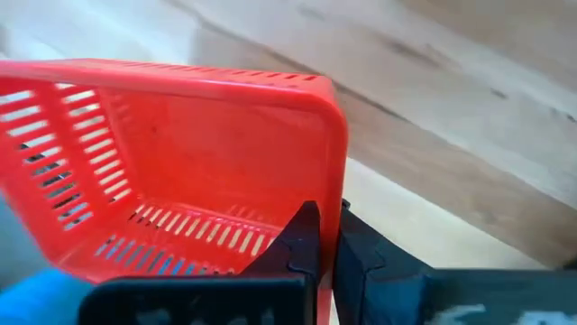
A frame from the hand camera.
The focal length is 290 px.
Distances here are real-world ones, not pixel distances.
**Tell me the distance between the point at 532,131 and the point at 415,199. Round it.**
0.08 m

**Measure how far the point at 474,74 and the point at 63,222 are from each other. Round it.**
0.25 m

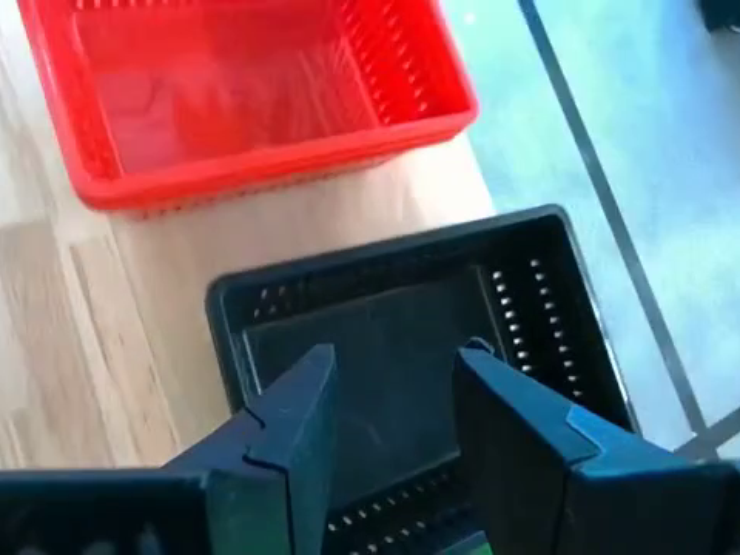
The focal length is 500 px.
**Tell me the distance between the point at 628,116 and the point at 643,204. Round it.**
0.34 m

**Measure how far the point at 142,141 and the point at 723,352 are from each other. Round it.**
2.12 m

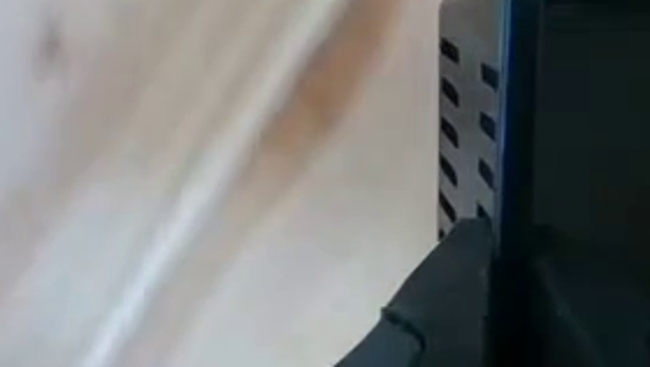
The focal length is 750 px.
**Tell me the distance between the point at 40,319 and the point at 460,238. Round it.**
0.14 m

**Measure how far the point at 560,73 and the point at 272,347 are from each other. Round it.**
0.10 m

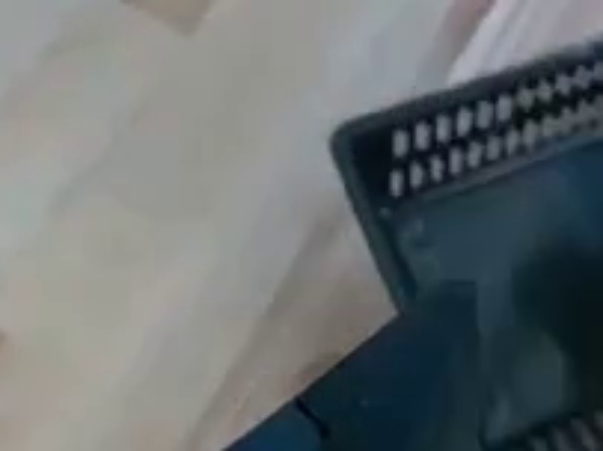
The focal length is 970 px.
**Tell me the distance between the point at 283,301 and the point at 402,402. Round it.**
0.30 m

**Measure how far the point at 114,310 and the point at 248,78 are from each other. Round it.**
0.10 m

